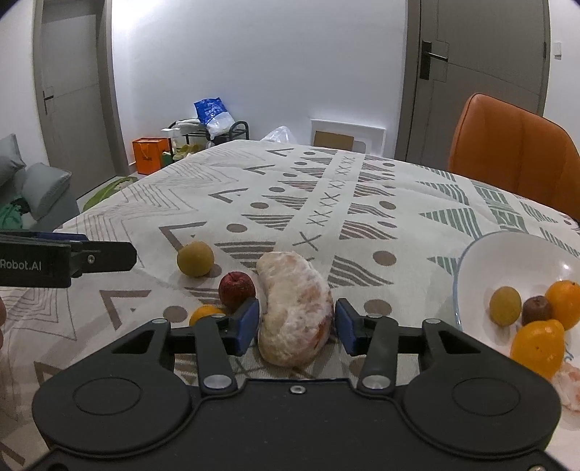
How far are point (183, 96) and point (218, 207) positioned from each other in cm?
208.1

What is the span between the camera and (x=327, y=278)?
19.1cm

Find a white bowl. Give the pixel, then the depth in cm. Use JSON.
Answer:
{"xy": [507, 250], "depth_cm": 17.0}

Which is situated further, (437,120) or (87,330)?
(437,120)

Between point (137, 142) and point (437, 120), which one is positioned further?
point (137, 142)

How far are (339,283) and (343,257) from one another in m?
0.024

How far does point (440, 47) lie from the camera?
3.426 feet

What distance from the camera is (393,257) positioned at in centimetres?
20.6

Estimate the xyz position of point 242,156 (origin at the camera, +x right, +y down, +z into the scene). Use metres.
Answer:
(-0.087, -0.130, 0.407)

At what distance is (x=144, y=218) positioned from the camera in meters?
0.251

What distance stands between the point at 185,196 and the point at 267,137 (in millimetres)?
1389

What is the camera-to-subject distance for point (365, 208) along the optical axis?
0.876ft

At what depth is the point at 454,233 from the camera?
234 mm

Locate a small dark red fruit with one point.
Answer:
(536,310)

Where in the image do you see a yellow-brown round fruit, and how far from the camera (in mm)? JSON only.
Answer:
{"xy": [195, 259], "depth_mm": 184}

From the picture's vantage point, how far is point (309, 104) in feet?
5.039

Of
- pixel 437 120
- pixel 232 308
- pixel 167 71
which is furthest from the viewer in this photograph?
pixel 167 71

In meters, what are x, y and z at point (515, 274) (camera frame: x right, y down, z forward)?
(0.176, 0.028, 0.165)

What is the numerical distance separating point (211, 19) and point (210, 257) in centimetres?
205.1

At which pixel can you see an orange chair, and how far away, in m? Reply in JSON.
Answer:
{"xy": [514, 152], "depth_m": 0.495}

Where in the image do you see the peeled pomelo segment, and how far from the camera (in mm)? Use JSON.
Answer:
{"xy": [295, 308], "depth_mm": 130}

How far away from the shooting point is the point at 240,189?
30.6 centimetres

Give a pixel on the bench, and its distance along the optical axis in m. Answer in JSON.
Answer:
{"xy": [326, 203], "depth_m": 0.280}
